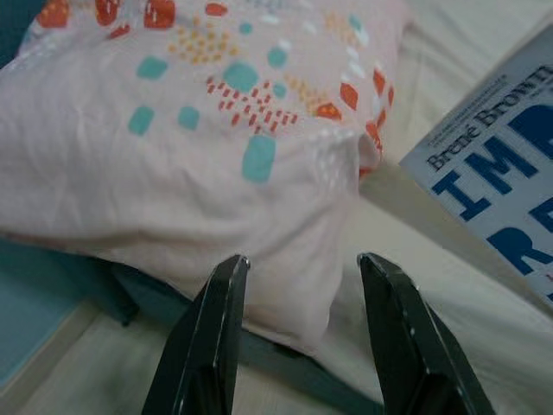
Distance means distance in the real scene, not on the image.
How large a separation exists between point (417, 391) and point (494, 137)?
0.263 meters

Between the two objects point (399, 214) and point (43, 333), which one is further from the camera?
point (43, 333)

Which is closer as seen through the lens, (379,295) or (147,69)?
(379,295)

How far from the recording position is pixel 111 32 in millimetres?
306

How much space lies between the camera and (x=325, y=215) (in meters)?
0.265

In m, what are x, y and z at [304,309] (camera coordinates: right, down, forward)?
(0.019, 0.074, 0.261)

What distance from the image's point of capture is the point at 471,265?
296mm

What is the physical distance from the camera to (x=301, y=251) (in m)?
0.255

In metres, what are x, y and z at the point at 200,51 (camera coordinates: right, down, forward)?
(-0.062, -0.126, 0.282)

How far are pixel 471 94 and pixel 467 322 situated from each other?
18.5 cm

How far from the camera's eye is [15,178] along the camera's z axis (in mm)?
263

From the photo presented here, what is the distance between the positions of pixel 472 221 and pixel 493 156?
0.059 meters

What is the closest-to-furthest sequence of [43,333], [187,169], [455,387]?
1. [455,387]
2. [187,169]
3. [43,333]

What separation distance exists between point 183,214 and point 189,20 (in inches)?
6.87

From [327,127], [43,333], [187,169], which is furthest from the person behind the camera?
[43,333]

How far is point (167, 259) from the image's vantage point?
0.256 meters

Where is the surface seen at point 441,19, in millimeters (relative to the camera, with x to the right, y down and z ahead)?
(302, -352, 654)

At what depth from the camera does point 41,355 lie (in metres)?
0.629

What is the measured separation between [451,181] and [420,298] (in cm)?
26.1

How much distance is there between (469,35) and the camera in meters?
0.610

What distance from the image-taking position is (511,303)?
0.920 ft

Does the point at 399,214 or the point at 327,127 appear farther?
the point at 399,214
